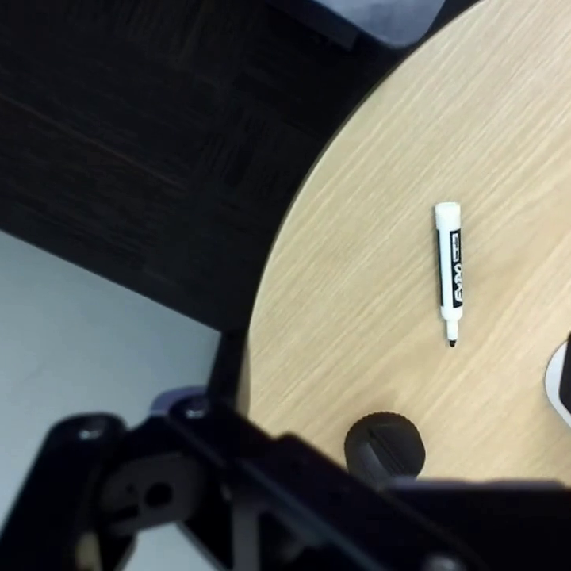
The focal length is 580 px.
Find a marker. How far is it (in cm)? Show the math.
Location: (446, 208)
Opposite edges: (447, 202), (452, 345)
Size in pixels = √((452 - 447)² + (345 - 202)²) = 143 px
Actual size ≈ 11.9 cm
Distance = focal length · actual size / size in pixels = 580 · 11.9 / 143 = 48.3 cm
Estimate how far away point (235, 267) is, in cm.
122.5
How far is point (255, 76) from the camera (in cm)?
110.4
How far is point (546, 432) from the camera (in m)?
0.518
